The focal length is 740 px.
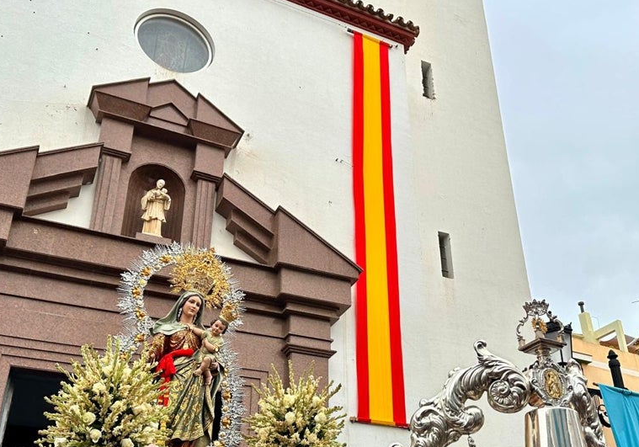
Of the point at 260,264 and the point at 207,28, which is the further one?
the point at 207,28

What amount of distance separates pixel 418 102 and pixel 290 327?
560 centimetres

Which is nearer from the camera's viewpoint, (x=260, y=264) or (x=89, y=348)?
(x=89, y=348)

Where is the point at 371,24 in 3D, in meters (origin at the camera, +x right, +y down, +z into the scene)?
(0.83, -3.14, 11.81)

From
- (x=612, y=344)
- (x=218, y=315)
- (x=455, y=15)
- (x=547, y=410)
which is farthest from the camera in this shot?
(x=612, y=344)

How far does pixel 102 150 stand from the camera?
8.39 m

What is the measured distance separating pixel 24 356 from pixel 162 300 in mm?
1419

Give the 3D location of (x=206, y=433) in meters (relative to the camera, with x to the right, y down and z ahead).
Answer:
(-0.95, 1.79, 6.31)

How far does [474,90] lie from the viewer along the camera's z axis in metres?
13.1

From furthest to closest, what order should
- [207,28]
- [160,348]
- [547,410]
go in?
1. [207,28]
2. [160,348]
3. [547,410]

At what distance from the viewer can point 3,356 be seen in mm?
6845

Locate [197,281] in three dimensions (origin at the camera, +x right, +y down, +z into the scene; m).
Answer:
(-1.18, 0.56, 7.25)

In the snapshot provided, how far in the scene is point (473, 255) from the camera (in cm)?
1101

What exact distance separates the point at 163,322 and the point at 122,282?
1.13 meters

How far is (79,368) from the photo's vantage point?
238 inches

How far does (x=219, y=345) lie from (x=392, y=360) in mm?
2660

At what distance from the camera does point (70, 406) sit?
5303 millimetres

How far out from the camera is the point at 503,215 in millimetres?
11733

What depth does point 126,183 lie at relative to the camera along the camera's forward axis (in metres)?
8.51

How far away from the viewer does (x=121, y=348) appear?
6.61 m

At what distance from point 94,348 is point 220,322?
1387mm

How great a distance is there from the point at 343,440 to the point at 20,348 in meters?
3.26

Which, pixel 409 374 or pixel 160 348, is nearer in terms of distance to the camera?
pixel 160 348
